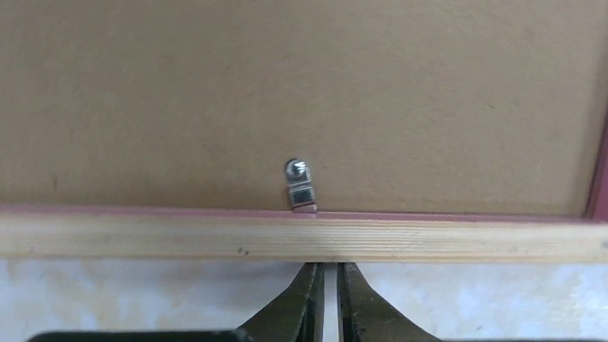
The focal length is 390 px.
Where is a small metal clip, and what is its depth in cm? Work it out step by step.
Location: (297, 168)
Edge pixels: (294, 158), (304, 212)
Apparent span = √((304 − 294)² + (212 − 158)²) = 55 px
Real span ≈ 2.0 cm
Distance from the camera = focal length × real span ÷ apparent span = 390 × 2.0 ÷ 55 = 14.2 cm
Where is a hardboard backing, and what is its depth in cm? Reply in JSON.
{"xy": [134, 100], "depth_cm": 13.0}
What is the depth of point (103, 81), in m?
0.127
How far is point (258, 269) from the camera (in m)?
0.150
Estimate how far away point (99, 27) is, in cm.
12.3
